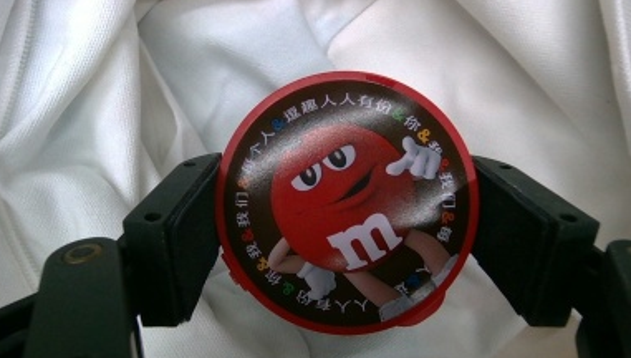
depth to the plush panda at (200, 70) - Can't see any plush panda.
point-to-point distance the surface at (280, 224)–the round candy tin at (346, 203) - 15 mm.
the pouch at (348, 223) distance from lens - Not visible.
